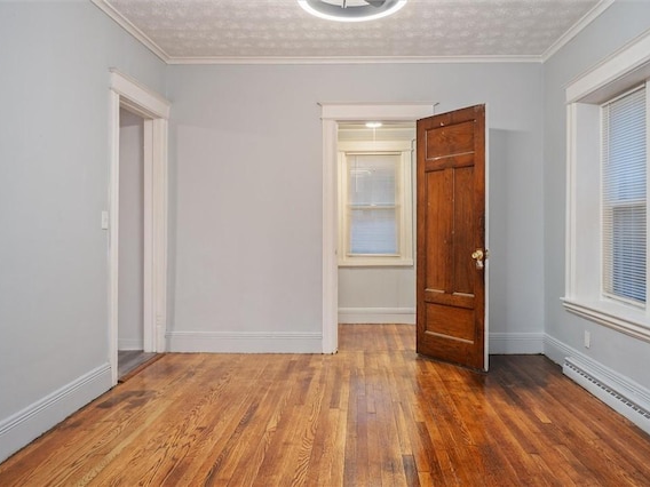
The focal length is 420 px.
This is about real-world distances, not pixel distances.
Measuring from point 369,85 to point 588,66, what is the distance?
1786mm

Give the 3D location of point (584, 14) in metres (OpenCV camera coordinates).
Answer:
(1.90, -1.68, 3.03)

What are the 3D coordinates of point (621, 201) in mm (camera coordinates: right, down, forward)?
(2107, -296, 2934)

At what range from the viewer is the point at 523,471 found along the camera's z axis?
1960mm

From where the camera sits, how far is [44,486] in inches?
76.0

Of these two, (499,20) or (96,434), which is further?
(499,20)

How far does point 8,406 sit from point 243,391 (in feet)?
4.39

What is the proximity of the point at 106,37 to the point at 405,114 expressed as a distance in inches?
97.8

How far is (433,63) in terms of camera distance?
154 inches

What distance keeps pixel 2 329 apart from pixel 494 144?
388cm

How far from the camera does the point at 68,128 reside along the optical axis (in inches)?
106

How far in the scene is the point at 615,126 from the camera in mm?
3047

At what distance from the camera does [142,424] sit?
8.35ft

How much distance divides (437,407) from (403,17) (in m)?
2.80

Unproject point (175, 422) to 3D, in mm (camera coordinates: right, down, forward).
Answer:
(-889, 1069, 2565)

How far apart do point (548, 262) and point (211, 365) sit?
10.3 ft

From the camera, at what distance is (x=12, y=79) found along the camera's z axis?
2.25 metres

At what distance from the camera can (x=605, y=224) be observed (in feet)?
10.3

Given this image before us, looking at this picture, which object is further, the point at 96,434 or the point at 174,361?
the point at 174,361

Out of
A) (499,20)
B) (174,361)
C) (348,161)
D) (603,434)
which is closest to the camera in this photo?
(603,434)

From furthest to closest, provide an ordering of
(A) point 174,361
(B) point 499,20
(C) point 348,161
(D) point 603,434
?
(C) point 348,161 → (A) point 174,361 → (B) point 499,20 → (D) point 603,434

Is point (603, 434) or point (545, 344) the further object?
point (545, 344)

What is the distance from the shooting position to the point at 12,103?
2259 mm
